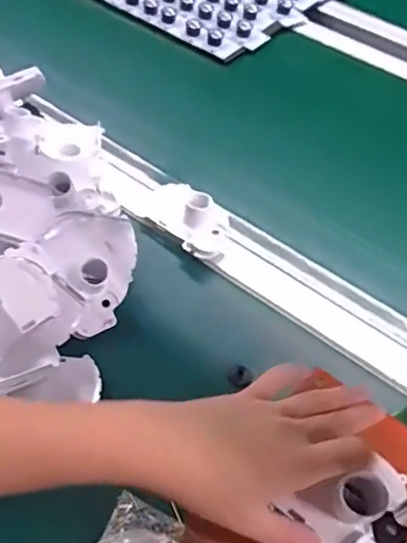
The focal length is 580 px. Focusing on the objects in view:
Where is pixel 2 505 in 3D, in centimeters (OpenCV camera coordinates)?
(-14.3, 16.7, 38.2)

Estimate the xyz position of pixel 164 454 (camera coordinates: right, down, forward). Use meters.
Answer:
(-0.021, 0.097, 0.294)

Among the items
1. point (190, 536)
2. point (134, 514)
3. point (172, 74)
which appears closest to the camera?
point (190, 536)

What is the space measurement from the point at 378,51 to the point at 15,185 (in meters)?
0.606

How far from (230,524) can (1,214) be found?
1.109ft

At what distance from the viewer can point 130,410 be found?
0.307 m

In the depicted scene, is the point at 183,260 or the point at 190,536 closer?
the point at 190,536

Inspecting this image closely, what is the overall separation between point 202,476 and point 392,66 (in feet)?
2.473

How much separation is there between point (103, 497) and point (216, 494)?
13.3cm

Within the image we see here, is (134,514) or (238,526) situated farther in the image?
(134,514)

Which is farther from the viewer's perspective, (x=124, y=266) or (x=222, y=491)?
(x=124, y=266)

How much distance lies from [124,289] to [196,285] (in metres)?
0.082

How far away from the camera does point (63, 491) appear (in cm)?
39.3

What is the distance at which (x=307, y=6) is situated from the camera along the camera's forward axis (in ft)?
2.938

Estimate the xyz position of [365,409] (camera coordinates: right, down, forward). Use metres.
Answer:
(0.101, 0.089, 0.370)

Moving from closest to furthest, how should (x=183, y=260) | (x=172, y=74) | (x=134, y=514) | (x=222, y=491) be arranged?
(x=222, y=491)
(x=134, y=514)
(x=183, y=260)
(x=172, y=74)

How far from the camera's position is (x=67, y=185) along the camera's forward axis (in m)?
0.542

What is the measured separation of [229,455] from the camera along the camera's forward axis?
0.300m

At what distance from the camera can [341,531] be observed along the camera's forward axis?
331mm

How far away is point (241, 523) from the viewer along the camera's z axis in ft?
0.990

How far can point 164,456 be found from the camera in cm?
29.4

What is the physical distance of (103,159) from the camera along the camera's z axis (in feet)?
1.978

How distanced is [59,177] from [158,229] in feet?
0.351
